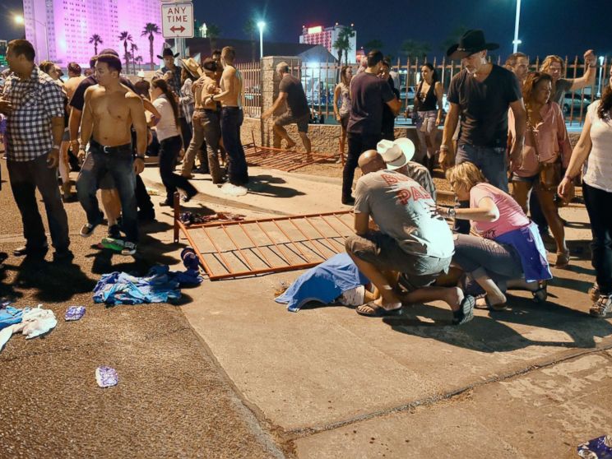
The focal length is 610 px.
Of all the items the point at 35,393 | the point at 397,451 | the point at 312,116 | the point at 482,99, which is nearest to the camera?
the point at 397,451

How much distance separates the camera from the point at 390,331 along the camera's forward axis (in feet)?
15.2

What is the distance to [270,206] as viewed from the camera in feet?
29.7

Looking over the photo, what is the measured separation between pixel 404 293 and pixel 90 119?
12.5ft

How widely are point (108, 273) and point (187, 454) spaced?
3.31 metres

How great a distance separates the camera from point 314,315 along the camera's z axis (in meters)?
4.93

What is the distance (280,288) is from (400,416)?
242 centimetres

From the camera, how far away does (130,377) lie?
3.81m

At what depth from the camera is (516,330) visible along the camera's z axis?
183 inches

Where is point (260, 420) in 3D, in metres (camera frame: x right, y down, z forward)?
(-0.25, 1.04, 3.33)

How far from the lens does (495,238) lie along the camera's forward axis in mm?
5038

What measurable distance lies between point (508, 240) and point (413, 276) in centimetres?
87

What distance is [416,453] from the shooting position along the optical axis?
3.04 meters

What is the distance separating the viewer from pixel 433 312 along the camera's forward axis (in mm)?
5046

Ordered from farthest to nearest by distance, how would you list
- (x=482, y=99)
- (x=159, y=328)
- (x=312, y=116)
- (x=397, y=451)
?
(x=312, y=116) → (x=482, y=99) → (x=159, y=328) → (x=397, y=451)

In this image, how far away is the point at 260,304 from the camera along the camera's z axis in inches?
204

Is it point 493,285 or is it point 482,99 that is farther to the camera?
point 482,99

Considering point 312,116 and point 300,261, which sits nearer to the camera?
point 300,261

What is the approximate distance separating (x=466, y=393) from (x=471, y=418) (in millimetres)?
288

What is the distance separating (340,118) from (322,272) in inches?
305

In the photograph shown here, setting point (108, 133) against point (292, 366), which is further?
point (108, 133)

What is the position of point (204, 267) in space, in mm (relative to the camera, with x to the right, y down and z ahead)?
(-997, 375, 6017)

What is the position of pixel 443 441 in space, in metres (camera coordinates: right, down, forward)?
(0.70, 1.08, 3.15)
